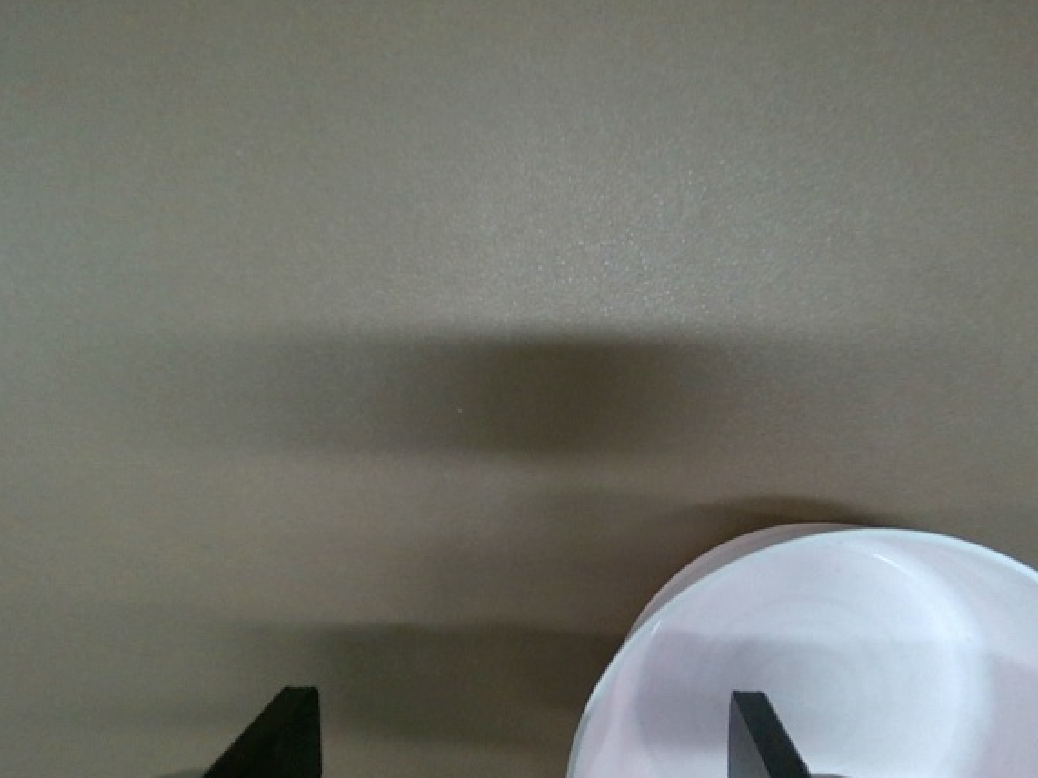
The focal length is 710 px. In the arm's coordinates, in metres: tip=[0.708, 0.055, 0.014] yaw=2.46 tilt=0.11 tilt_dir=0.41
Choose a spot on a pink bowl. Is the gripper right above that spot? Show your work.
Pink bowl: pixel (893, 686)
Going straight down, the gripper lands at: (536, 655)
Gap right in the picture ≈ 0.094 m
Gap up in the picture ≈ -0.009 m
Picture right, in the arm's axes = (cos(yaw), sin(yaw)) = (cos(2.46), sin(2.46)) = (-0.777, 0.630)
Picture up, in the arm's axes = (-sin(yaw), cos(yaw)) = (-0.630, -0.777)
Move = gap right × picture right + gap up × picture up = 0.094 × (-0.777, 0.630) + (-0.009) × (-0.630, -0.777) = (-0.067, 0.066) m
New position = tip + move = (0.708, 0.055) + (-0.067, 0.066) = (0.641, 0.121) m
Length of the move = √((-0.067)² + 0.066²) = 0.094 m
Lined up (within 0.02 m)? 0.094 ≥ 0.02, so no
